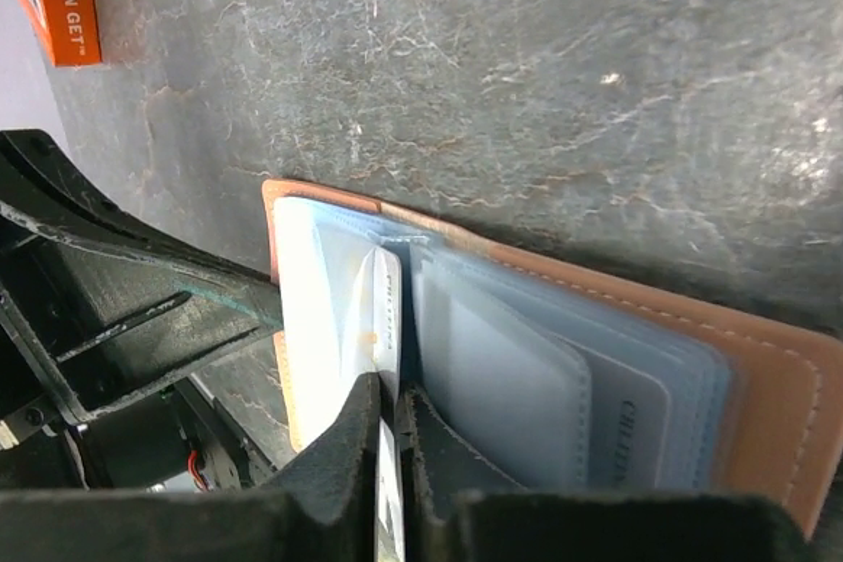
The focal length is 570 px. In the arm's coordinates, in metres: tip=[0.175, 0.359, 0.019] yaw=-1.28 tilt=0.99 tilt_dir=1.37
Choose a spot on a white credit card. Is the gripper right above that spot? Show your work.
White credit card: at (386, 304)
Where the gripper would land: (418, 376)
Error right in the picture ≈ 0.001 m
Error up in the picture ≈ 0.025 m
Picture right, in the arm's axes = (cos(yaw), sin(yaw)) = (cos(-1.28), sin(-1.28)) = (0.287, -0.958)
Picture up, in the arm's axes = (-sin(yaw), cos(yaw)) = (0.958, 0.287)
Move = error right × picture right + error up × picture up = 0.001 × (0.287, -0.958) + 0.025 × (0.958, 0.287) = (0.024, 0.006) m
New position = tip + move = (0.175, 0.359) + (0.024, 0.006) = (0.199, 0.365) m
Distance to move = √(0.024² + 0.006²) = 0.025 m
Lined up (within 0.02 m)? 0.025 ≥ 0.02, so no
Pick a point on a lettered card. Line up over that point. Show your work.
Lettered card: at (629, 414)
Where the gripper would land: (418, 376)
Error right in the picture ≈ 0.064 m
Error up in the picture ≈ 0.029 m (measured parallel to the ground, though from here the point appears below the landing spot)
Picture right, in the arm's axes = (cos(yaw), sin(yaw)) = (cos(-1.28), sin(-1.28)) = (0.287, -0.958)
Picture up, in the arm's axes = (-sin(yaw), cos(yaw)) = (0.958, 0.287)
Move = error right × picture right + error up × picture up = 0.064 × (0.287, -0.958) + 0.029 × (0.958, 0.287) = (0.046, -0.053) m
New position = tip + move = (0.175, 0.359) + (0.046, -0.053) = (0.221, 0.306) m
Distance to move = √(0.046² + (-0.053)²) = 0.070 m
Lined up to begin with (within 0.02 m)? 0.070 ≥ 0.02, so no
